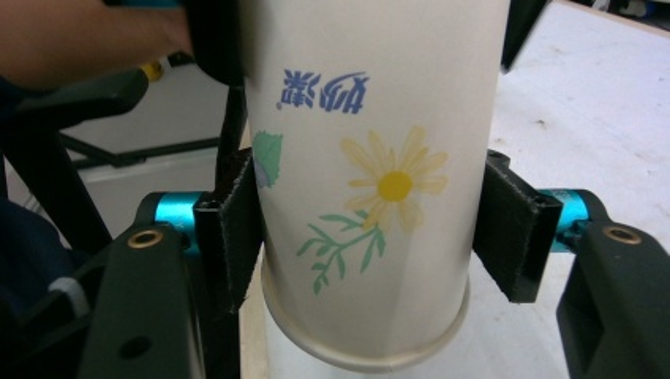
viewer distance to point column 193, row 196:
8.5 centimeters
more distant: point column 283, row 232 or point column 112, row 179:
Point column 112, row 179
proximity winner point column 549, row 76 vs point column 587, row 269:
Point column 587, row 269
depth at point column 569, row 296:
7.6 centimeters
